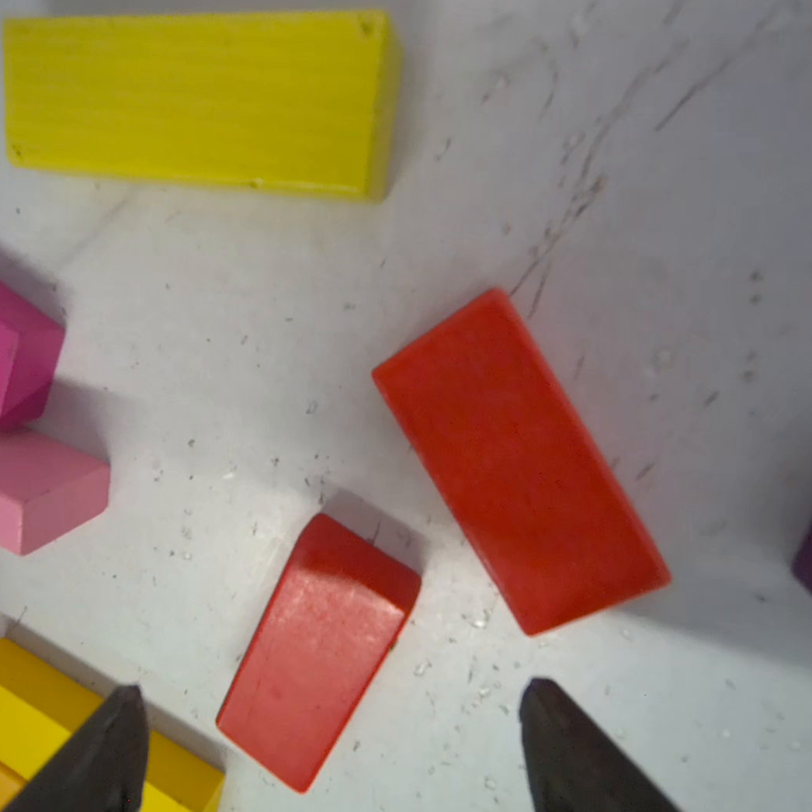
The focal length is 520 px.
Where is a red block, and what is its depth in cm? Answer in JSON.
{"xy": [320, 651], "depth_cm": 12.1}
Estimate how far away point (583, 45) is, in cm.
9.4
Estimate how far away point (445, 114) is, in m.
0.103
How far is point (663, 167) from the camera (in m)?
0.094
